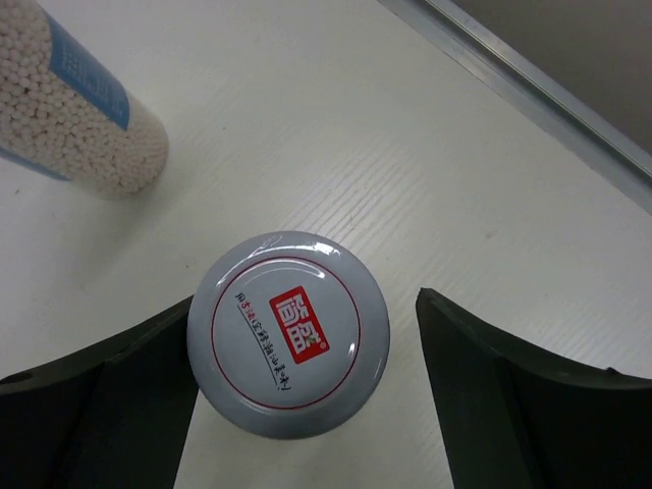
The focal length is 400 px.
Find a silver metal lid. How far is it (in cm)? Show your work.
Location: (288, 321)
Edges: (288, 231), (288, 437)
Size in the image = 437 - 231 = 206 px
Physical size ≈ 5.7 cm
Depth = focal length · physical size / size in the image = 400 · 5.7 / 206 = 11.1 cm
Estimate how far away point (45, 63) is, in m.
0.137
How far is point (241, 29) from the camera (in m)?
0.241
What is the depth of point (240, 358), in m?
0.108
